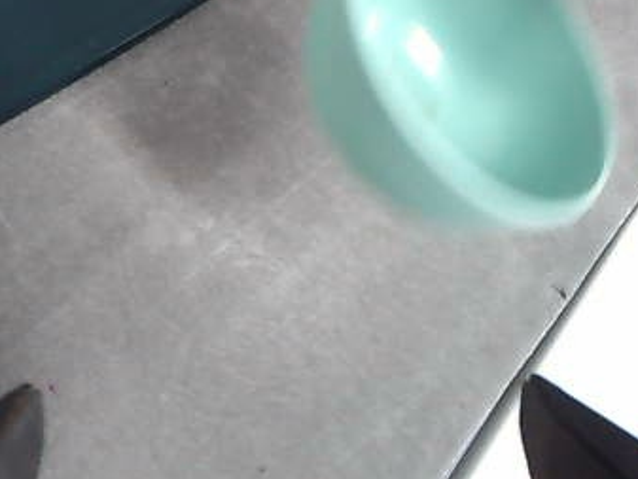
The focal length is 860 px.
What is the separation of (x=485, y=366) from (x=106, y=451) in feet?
0.638

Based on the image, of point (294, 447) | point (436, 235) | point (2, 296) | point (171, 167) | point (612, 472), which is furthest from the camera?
point (436, 235)

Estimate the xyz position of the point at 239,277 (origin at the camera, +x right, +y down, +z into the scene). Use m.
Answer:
(-0.037, 0.017, 0.395)

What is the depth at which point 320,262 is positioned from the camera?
16.47 inches

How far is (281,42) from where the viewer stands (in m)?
0.466

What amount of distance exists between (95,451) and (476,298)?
21.2 cm

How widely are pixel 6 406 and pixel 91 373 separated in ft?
0.795

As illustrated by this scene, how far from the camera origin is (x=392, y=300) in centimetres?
42.8

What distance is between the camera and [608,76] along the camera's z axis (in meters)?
0.587

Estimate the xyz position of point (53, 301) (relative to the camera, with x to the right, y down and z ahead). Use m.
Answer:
(-0.109, 0.026, 0.351)

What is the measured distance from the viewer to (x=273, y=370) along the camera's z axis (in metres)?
0.383

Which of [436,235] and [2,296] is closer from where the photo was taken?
[2,296]

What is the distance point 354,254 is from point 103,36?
0.535ft

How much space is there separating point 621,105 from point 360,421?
313mm

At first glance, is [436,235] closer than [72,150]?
No

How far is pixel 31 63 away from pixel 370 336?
203 mm

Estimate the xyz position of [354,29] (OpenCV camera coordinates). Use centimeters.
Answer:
(1.1, -6.7, 27.0)

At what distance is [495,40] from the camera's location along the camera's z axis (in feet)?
1.173

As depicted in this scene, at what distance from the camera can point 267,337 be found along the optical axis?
1.274ft

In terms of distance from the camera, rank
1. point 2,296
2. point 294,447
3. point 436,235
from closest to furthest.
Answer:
point 2,296, point 294,447, point 436,235

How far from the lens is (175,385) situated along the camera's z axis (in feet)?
1.180

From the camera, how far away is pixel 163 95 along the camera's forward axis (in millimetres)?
417

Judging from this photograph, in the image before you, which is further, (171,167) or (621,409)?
(621,409)
